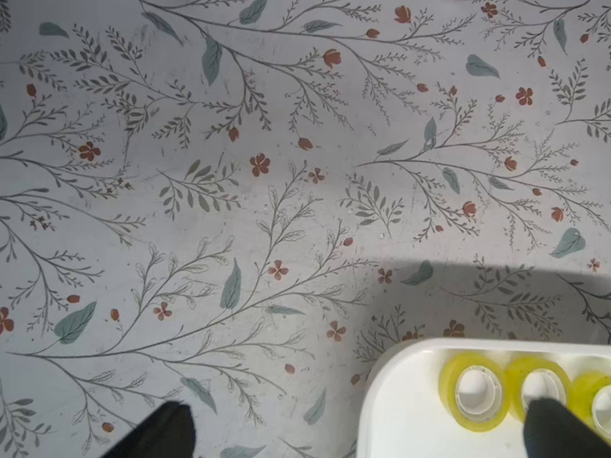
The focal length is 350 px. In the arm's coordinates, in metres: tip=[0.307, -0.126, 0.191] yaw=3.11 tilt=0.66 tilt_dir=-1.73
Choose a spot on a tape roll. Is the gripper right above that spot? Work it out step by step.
Tape roll: at (472, 379)
Spot straight below the gripper: (332, 333)
Gap right in the image ≈ 0.108 m
Gap up in the image ≈ -0.034 m
Image right, in the arm's axes = (cos(yaw), sin(yaw)) = (cos(3.11), sin(3.11)) = (-1.000, 0.032)
Image up, in the arm's axes = (-sin(yaw), cos(yaw)) = (-0.032, -1.000)
Move = gap right × image right + gap up × image up = 0.108 × (-1.000, 0.032) + (-0.034) × (-0.032, -1.000) = (-0.107, 0.037) m
New position = tip + move = (0.307, -0.126) + (-0.107, 0.037) = (0.200, -0.089) m
Distance to move = √((-0.107)² + 0.037²) = 0.113 m
Lined up (within 0.02 m)? 0.113 ≥ 0.02, so no
